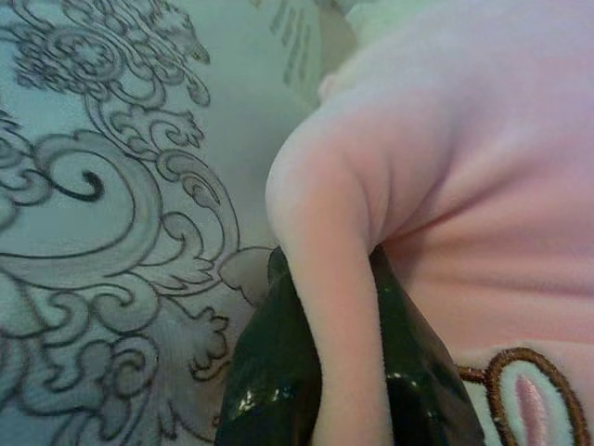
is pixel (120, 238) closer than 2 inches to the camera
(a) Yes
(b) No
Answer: (b) No
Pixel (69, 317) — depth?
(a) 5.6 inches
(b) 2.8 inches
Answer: (b) 2.8 inches
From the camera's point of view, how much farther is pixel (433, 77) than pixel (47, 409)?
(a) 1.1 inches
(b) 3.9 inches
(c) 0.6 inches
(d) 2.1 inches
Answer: (a) 1.1 inches
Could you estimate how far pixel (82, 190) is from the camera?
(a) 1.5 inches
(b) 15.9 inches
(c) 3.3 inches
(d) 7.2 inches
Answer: (c) 3.3 inches
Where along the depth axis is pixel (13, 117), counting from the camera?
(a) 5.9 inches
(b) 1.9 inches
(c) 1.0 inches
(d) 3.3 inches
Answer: (d) 3.3 inches
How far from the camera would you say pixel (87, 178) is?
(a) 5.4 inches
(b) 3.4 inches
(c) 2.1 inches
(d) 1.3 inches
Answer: (b) 3.4 inches
